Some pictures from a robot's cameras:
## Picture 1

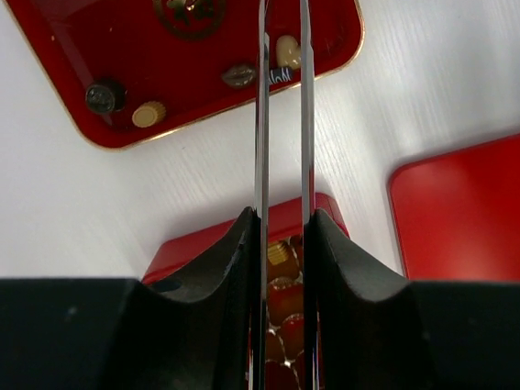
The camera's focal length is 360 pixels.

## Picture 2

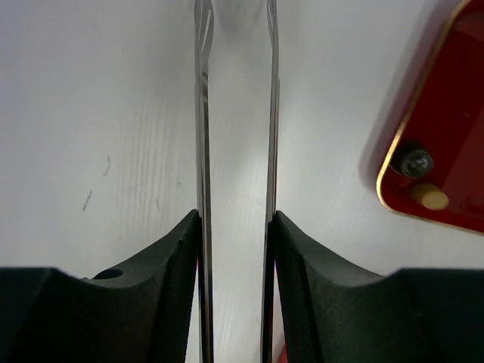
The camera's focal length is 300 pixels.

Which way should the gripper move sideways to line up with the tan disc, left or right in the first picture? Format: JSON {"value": "left"}
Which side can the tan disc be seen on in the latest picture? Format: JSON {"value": "right"}
